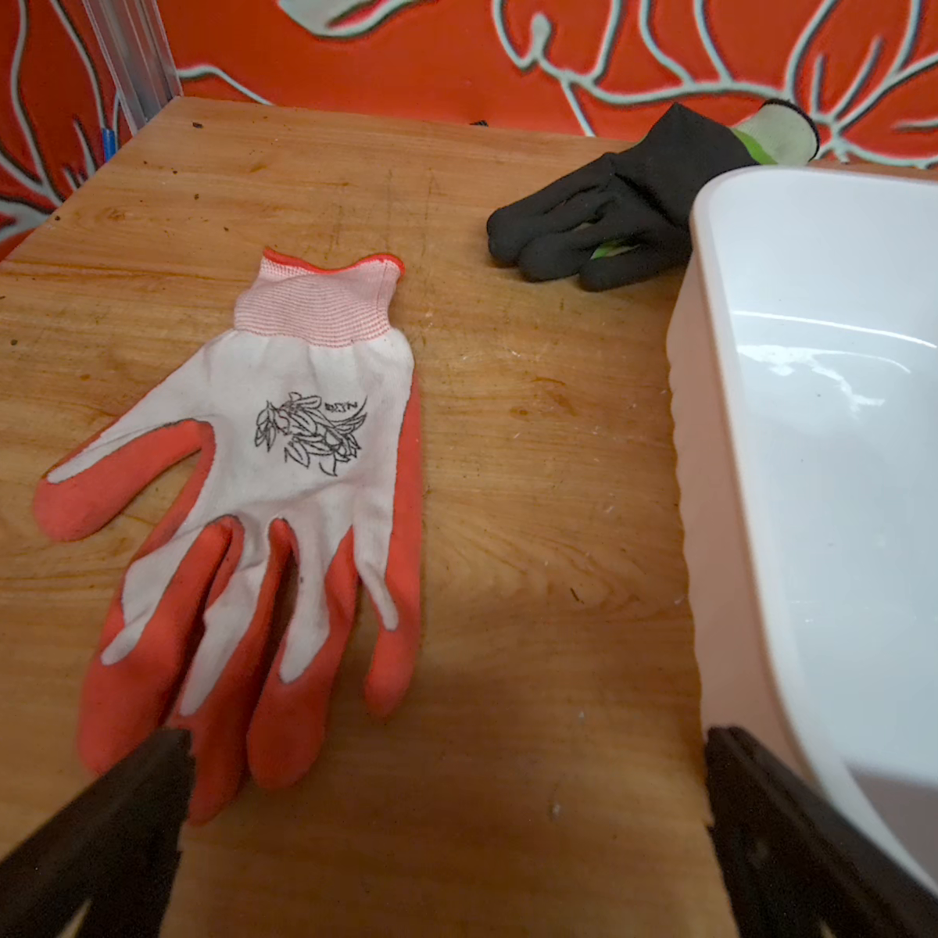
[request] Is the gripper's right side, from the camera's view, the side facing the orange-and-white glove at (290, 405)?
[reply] no
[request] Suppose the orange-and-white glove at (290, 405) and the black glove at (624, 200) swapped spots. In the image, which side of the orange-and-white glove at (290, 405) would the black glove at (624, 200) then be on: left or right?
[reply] left
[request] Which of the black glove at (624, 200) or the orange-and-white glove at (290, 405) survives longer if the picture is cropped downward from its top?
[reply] the orange-and-white glove
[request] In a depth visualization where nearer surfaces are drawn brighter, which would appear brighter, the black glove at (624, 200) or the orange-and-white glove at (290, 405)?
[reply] the orange-and-white glove
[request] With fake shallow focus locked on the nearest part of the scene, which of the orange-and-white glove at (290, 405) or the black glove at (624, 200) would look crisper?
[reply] the orange-and-white glove
